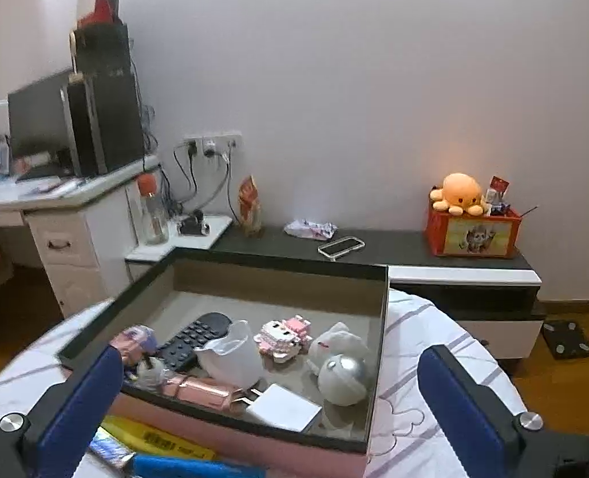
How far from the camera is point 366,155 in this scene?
1272 millimetres

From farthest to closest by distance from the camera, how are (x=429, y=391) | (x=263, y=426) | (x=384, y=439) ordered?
(x=384, y=439) → (x=263, y=426) → (x=429, y=391)

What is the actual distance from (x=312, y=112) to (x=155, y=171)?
67.6 cm

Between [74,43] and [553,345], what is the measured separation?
2235 mm

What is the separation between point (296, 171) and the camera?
1341 mm

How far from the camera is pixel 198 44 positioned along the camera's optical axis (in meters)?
1.180

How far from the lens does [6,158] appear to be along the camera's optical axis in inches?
58.16

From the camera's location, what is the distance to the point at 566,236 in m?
1.238

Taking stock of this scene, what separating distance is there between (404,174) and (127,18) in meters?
1.309

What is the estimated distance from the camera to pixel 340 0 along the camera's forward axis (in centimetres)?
104.4

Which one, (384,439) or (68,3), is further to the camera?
(68,3)

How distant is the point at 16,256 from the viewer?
1.864 m

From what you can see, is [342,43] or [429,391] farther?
[342,43]

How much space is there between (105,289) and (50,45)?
4.182 ft

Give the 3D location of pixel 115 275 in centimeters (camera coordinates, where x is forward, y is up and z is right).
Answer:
(111.5, -12.7, -62.0)

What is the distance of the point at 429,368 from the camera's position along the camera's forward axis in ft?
0.328

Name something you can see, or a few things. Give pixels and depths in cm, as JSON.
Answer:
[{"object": "blue case", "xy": [201, 474], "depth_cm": 20.3}, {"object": "low dark cabinet", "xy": [447, 257], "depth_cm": 114.5}, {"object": "white cup", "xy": [235, 359], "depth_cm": 27.7}, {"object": "orange plush", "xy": [461, 194], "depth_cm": 107.0}, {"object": "silver ball", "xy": [344, 374], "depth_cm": 26.2}]

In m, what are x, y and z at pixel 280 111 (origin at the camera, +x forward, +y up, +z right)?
(1.252, 0.473, -0.046)
